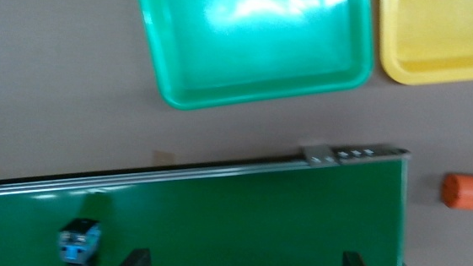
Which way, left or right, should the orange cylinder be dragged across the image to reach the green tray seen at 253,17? Left.
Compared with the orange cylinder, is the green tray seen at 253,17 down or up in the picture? Up.
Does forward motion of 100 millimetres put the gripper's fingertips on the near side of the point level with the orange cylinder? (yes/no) Yes.
